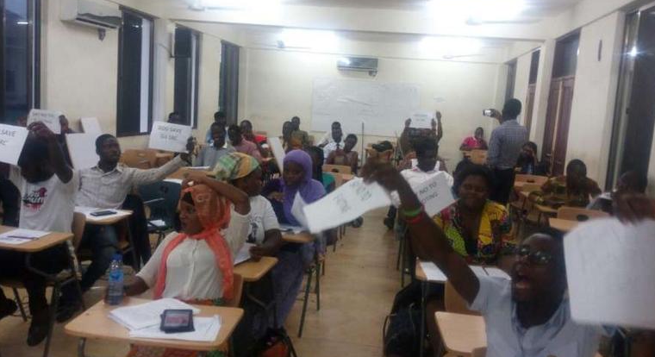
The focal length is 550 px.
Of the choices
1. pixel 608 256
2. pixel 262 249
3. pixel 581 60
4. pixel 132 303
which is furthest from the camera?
pixel 581 60

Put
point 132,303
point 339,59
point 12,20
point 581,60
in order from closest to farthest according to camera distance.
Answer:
point 132,303, point 12,20, point 581,60, point 339,59

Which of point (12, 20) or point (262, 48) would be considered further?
point (262, 48)

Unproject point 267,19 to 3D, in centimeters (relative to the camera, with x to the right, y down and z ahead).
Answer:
(-93, -246, 850)

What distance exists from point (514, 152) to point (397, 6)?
133 inches

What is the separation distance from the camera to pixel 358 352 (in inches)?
134

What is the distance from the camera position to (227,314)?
2084mm

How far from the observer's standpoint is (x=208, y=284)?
2.39m

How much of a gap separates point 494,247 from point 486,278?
4.18ft

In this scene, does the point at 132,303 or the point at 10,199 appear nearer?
the point at 132,303

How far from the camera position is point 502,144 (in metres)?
5.70

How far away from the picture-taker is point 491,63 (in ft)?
41.5

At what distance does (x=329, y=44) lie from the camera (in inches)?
503

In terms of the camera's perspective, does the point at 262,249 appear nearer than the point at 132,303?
No

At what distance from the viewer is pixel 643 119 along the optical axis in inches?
216

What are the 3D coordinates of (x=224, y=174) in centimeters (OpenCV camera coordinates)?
(-58, -2, 307)

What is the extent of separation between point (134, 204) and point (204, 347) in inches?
104

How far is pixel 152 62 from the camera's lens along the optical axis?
27.6 feet

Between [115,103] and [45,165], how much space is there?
4207mm

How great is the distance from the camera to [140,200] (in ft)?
13.9

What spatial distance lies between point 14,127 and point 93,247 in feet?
3.13

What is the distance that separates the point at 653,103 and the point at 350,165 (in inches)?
142

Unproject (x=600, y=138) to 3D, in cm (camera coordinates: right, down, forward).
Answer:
(297, -44, 599)
